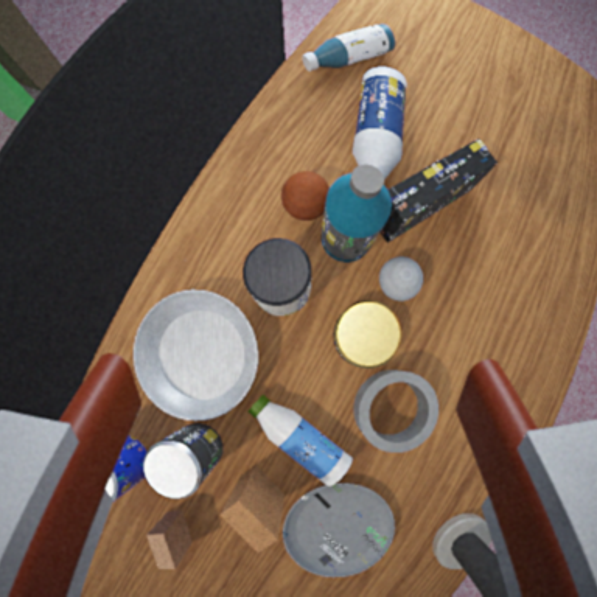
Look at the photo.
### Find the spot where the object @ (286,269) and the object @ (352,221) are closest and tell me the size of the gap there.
1.6 inches

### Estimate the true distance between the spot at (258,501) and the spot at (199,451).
3.4 inches

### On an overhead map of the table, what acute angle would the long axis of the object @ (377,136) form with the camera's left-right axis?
80°

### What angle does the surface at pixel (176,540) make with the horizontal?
90°

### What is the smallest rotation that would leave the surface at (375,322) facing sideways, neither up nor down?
90°

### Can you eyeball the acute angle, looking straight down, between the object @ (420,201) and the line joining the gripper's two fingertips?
34°

